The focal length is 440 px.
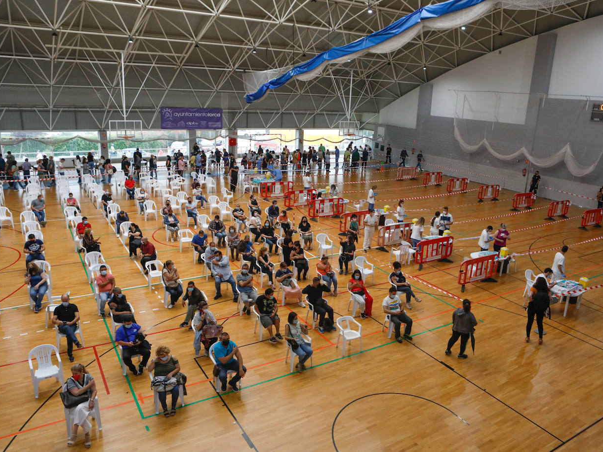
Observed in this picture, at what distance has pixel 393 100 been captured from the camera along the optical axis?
116 ft

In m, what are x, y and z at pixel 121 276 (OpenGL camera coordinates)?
(-4.97, -1.40, -12.35)

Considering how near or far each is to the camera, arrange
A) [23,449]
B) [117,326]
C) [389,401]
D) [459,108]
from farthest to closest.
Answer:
[459,108]
[117,326]
[389,401]
[23,449]

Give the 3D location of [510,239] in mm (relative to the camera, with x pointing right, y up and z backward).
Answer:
(7895, -512, -16638)

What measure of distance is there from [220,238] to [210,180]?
9.82m

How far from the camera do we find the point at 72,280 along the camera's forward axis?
39.5ft

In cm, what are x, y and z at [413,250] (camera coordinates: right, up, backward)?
(351, -76, -1383)

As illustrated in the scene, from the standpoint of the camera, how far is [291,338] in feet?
26.8

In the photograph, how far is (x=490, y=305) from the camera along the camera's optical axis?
1133cm

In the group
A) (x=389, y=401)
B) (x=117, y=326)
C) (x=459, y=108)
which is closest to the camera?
(x=389, y=401)

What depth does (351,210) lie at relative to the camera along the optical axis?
800 inches

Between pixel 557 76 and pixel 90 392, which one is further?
pixel 557 76

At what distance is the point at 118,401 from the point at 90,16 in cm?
1876

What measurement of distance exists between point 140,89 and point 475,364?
80.9ft

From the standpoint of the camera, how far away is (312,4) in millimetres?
20680

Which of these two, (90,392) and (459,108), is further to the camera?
(459,108)

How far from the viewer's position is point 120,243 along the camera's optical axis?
1506cm

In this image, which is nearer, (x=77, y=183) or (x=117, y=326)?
(x=117, y=326)

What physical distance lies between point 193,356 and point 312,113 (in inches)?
1107

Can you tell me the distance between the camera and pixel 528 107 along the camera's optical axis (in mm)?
24209

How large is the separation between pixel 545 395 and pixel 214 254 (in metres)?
7.63

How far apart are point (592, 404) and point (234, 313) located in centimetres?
730

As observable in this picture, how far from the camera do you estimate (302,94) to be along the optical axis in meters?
32.8
